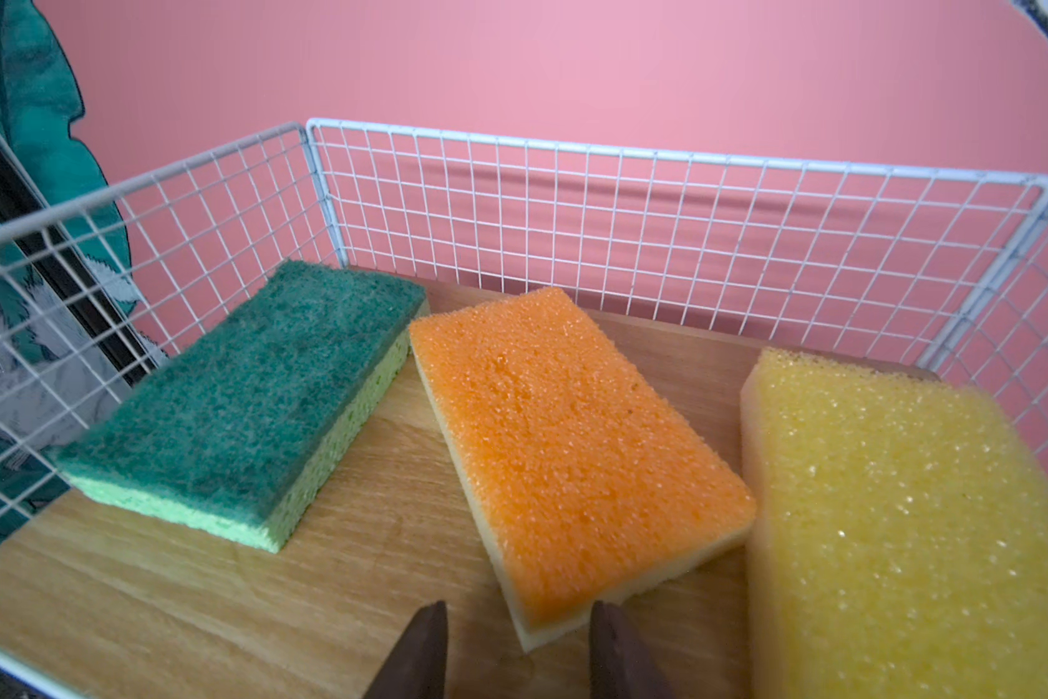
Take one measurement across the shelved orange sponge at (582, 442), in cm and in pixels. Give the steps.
Actual span ≈ 6.7 cm
Opposite edges: (463, 488), (673, 409)
Span in the image = √((673 - 463)² + (488 - 409)²) = 224 px
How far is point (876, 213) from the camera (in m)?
0.262
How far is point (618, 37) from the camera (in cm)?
25.0
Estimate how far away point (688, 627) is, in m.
0.107
